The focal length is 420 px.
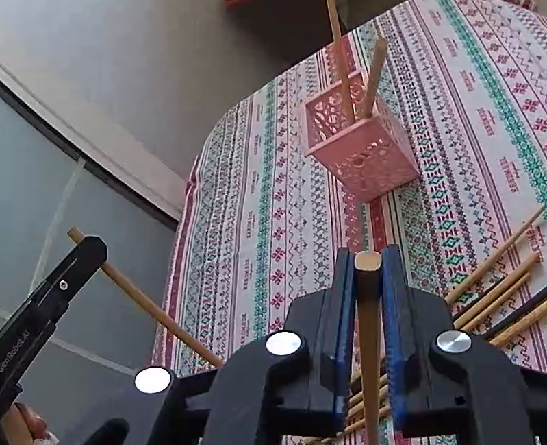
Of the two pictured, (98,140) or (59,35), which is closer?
(98,140)

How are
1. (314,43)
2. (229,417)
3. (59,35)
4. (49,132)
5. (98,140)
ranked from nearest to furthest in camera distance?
(229,417) < (49,132) < (98,140) < (59,35) < (314,43)

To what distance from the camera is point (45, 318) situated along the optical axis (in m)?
0.183

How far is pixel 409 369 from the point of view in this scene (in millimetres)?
72

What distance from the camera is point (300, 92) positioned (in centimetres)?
60.8

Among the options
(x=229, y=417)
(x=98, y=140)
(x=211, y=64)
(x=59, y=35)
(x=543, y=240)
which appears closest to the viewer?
(x=229, y=417)

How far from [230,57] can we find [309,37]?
0.228 metres

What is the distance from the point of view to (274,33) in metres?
1.083

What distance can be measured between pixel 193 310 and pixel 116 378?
0.486 ft

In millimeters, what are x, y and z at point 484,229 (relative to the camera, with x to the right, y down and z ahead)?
(176, 10, 326)

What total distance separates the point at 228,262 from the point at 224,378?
0.466 metres

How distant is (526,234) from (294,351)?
11.57 inches

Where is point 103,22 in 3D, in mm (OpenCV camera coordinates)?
(-373, -387, 755)

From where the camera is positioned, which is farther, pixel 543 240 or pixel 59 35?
pixel 59 35

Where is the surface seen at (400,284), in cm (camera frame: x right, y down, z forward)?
(2.9, 1.5, 9.7)

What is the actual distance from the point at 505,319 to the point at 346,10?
118.3cm

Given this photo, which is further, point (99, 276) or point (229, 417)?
point (99, 276)

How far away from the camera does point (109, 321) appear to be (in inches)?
21.42

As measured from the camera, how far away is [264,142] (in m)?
0.615

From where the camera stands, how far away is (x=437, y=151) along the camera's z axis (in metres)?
0.398

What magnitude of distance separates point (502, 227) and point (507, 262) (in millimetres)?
32

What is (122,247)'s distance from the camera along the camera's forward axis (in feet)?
2.004

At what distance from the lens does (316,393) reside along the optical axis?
7.3 cm
